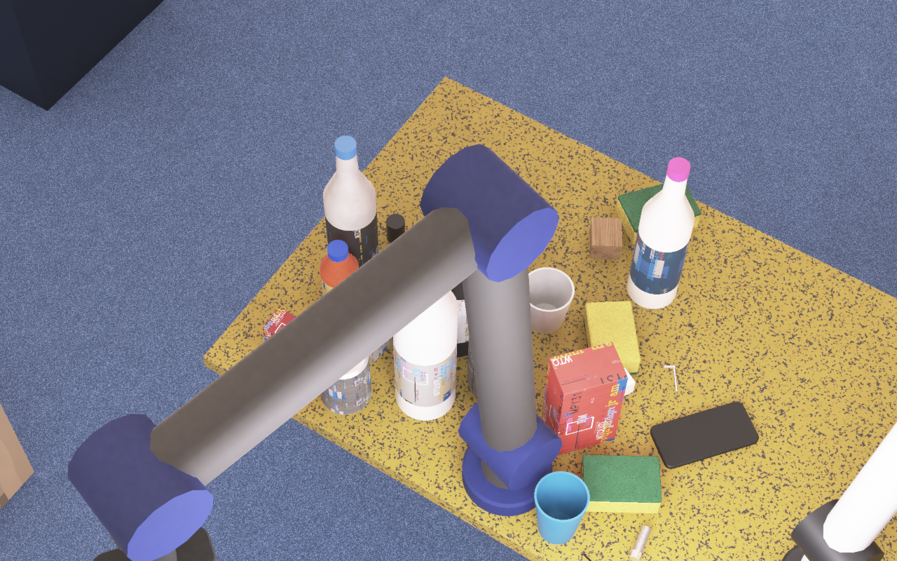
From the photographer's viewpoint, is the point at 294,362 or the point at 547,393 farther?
the point at 547,393

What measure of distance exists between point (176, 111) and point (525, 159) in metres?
1.257

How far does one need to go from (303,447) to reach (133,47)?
45.71 inches

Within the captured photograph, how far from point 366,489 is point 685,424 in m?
0.912

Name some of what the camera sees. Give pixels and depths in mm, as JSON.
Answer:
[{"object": "bottle", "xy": [427, 361], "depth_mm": 1970}, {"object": "sponge", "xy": [622, 483], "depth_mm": 2010}]

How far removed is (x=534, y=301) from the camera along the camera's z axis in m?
2.206

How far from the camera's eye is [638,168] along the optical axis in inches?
129.35

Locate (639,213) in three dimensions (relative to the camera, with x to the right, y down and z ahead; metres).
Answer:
(0.297, -0.104, 2.271)

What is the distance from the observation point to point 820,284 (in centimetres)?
224.7

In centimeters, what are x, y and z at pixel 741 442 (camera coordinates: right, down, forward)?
(41.8, 23.2, 208.3)

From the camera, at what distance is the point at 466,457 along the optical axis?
6.679ft

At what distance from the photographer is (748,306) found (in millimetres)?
2223

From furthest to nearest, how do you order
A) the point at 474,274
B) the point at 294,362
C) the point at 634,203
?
the point at 634,203
the point at 474,274
the point at 294,362

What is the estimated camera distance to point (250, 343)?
2.177 meters

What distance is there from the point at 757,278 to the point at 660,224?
0.902ft

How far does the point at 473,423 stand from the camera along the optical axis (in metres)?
1.939

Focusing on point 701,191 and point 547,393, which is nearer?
point 547,393

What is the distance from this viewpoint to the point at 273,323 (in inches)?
78.00
